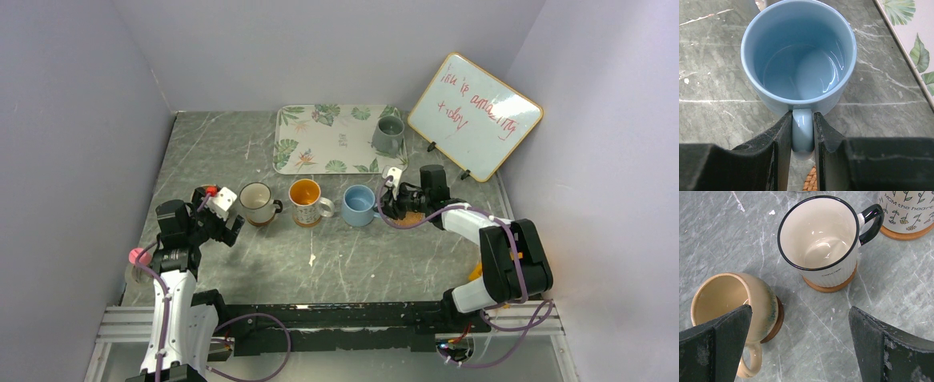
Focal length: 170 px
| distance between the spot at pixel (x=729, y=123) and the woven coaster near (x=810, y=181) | 4.7 inches |
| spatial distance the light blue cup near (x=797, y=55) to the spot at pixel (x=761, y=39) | 1.9 inches |
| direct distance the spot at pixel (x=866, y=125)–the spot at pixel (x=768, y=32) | 6.1 inches |
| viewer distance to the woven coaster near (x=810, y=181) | 7.7 inches |
